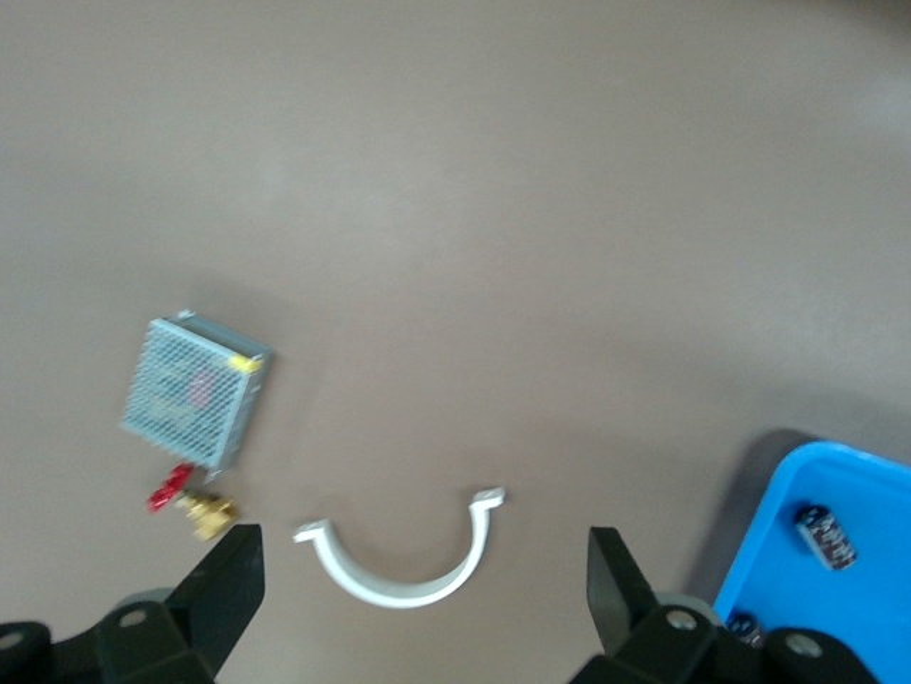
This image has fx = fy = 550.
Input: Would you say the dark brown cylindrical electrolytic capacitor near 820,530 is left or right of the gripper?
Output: Right, I think.
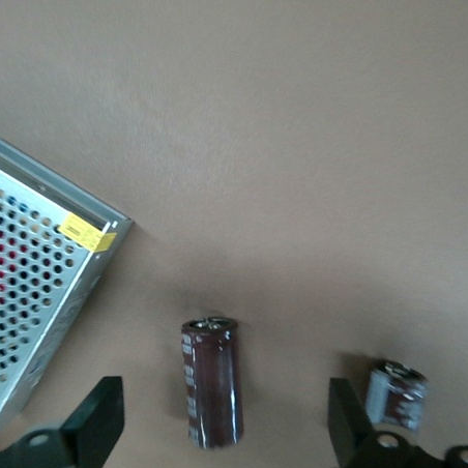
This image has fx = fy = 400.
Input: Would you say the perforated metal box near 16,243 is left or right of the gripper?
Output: Left, I think.
